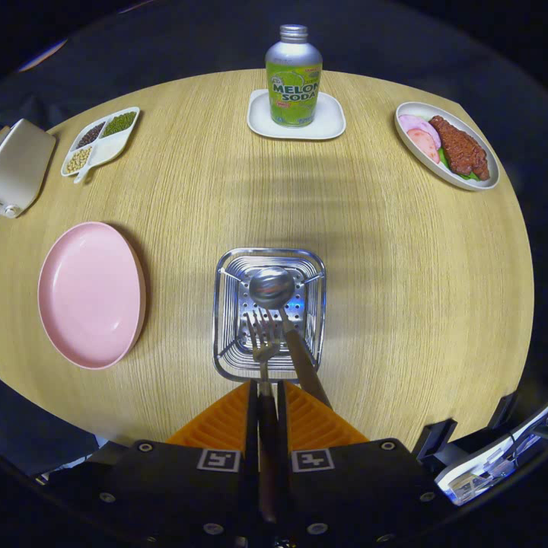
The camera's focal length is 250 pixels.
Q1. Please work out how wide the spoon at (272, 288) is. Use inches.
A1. approximately 2.0 in

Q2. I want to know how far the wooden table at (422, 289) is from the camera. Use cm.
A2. approximately 25.4 cm

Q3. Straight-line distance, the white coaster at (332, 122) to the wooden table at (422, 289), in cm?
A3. approximately 28.4 cm

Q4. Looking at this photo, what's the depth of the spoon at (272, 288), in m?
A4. approximately 0.257 m

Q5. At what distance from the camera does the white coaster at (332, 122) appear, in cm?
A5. approximately 27.1 cm

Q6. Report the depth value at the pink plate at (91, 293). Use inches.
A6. approximately 10.8 in

